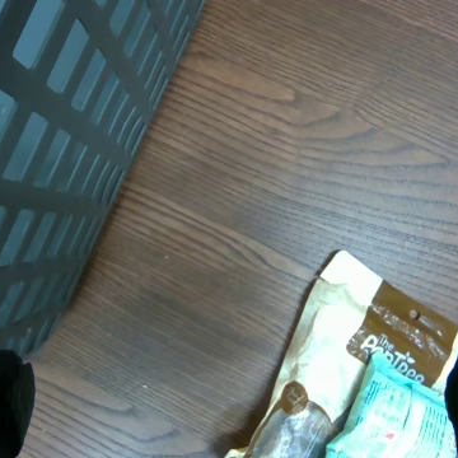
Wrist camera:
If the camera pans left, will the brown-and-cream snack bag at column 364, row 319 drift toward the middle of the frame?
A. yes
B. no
B
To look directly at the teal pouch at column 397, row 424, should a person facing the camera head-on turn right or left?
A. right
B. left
B
